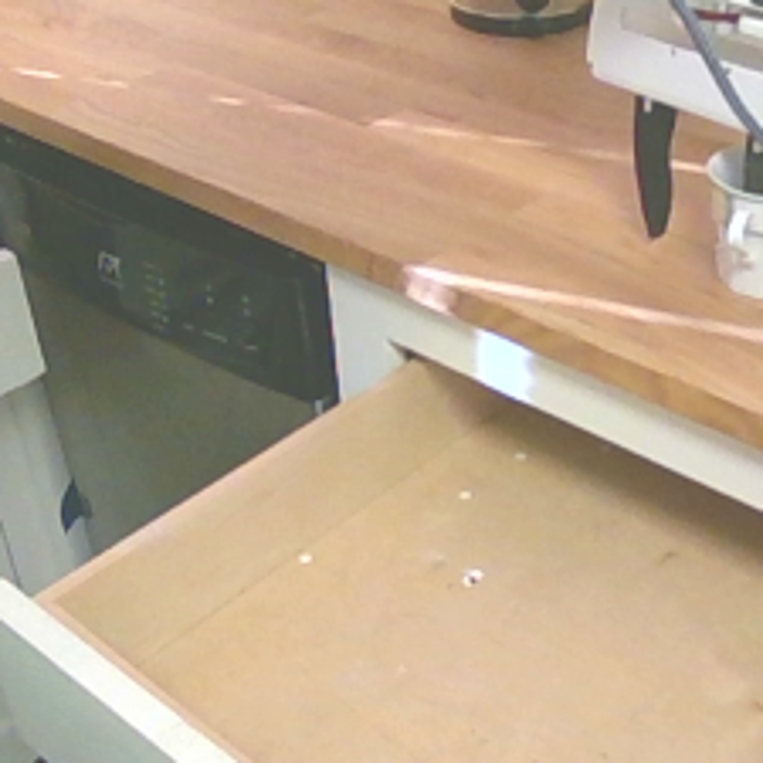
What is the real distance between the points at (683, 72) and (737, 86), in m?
0.044
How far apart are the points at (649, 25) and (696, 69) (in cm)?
4.8
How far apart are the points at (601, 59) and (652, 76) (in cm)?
4.6
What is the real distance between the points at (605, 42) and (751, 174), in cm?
13.7
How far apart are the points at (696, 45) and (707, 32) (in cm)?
1.2
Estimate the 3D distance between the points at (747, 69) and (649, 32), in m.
0.083
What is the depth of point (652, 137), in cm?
86.7
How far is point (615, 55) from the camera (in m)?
0.861
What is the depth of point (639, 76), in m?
0.850
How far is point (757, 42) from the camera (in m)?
0.773
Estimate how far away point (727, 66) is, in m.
0.793
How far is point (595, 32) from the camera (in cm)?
86.9
